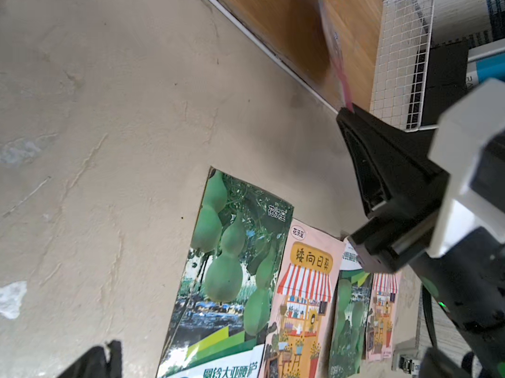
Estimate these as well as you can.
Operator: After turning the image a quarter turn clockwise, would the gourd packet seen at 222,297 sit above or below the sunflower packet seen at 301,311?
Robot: above
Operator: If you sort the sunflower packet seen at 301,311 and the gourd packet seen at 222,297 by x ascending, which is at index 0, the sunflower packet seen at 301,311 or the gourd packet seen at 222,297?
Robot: the gourd packet
